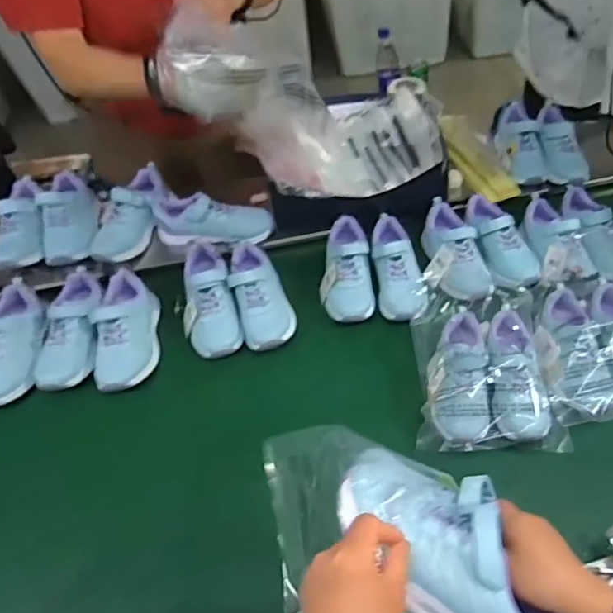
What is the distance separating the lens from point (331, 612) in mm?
316

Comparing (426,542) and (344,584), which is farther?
(426,542)

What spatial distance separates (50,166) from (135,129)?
2.467 ft

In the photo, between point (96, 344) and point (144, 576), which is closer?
point (144, 576)

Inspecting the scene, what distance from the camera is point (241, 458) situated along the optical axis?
865 mm

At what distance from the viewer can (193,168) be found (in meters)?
1.330

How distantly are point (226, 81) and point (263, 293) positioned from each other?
13.20 inches

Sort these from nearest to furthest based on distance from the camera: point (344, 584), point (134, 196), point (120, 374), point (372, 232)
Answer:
1. point (344, 584)
2. point (120, 374)
3. point (372, 232)
4. point (134, 196)

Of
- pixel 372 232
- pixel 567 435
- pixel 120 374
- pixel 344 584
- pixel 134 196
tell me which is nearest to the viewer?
pixel 344 584

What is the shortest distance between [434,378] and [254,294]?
36.7 cm

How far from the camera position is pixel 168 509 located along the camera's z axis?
0.820 metres

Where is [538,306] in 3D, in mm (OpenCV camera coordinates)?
(421, 0, 897)

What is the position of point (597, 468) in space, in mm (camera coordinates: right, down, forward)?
(465, 259, 736)

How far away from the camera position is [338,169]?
1.254 meters

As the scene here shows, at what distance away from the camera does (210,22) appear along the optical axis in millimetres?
973

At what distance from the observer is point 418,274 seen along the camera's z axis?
0.997 metres

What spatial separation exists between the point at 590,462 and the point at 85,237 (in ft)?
3.418

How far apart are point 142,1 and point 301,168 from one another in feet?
1.199

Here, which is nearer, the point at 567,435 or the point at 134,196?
the point at 567,435

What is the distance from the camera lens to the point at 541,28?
1228mm

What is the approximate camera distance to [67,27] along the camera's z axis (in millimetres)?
1025

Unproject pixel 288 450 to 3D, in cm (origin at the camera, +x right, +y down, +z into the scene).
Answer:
(-2.0, 18.5, 65.6)

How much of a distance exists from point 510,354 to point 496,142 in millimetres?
695
